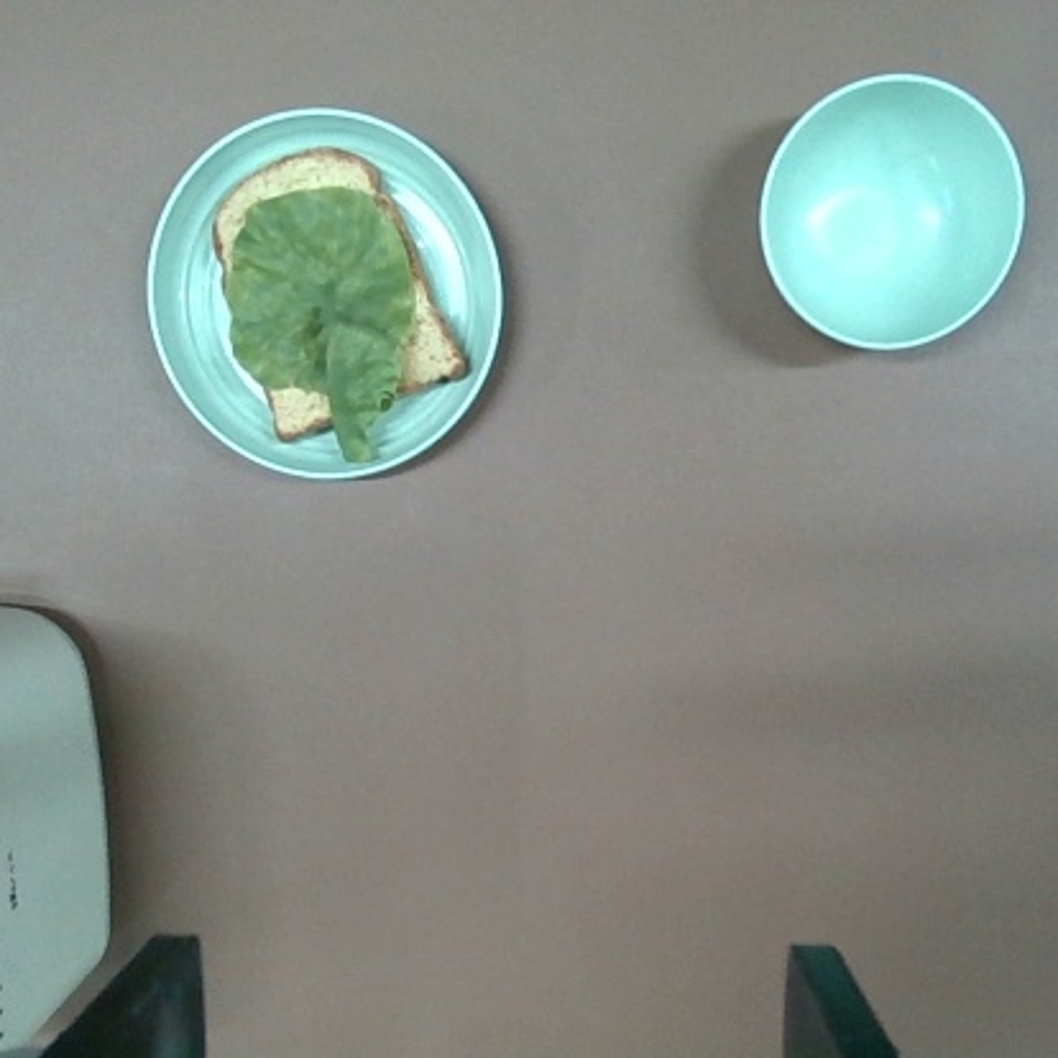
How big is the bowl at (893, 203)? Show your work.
Physical size ~ 13.6 cm
Opposite edges: (891, 75), (891, 348)
Size in pixels = 348 - 75 = 273 px
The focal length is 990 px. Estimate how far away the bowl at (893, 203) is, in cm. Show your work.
Distance from the camera = focal length * physical size / size in pixels = 990 * 13.6 / 273 = 49.3 cm
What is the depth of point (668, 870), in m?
0.63
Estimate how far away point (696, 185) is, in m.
0.56
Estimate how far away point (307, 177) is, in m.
0.54
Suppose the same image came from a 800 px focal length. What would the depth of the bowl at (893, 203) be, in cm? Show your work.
Distance from the camera = focal length * physical size / size in pixels = 800 * 13.6 / 273 = 39.9 cm
